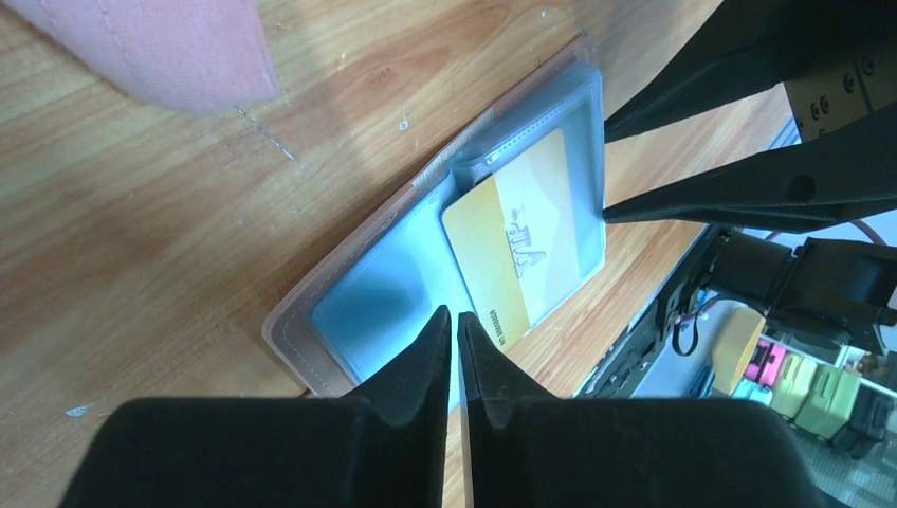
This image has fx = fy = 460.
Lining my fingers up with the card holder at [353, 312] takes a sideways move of 1.2 in left.
